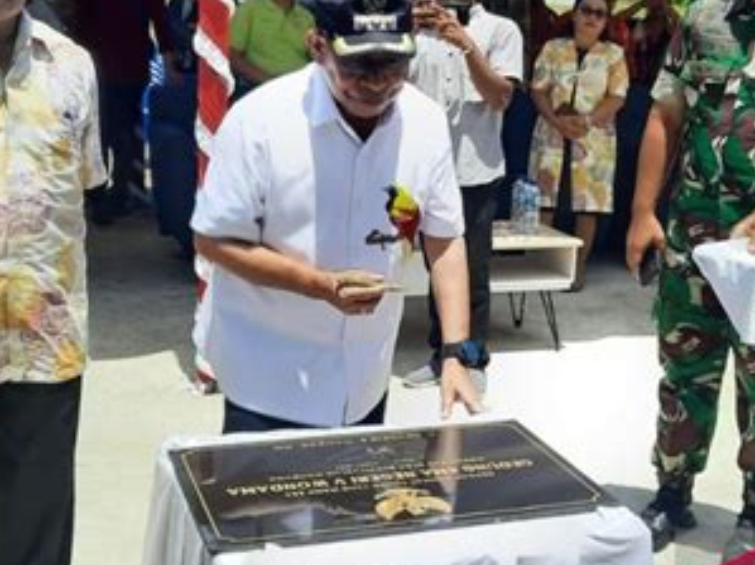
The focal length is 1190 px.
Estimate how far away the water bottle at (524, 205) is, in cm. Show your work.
Edge pixels: (525, 178), (525, 232)
Physical span ≈ 27.8 cm
Span in pixels = 232 - 178 = 54 px
Distance from the camera = focal length · physical span / span in pixels = 1190 · 27.8 / 54 = 612.6 cm
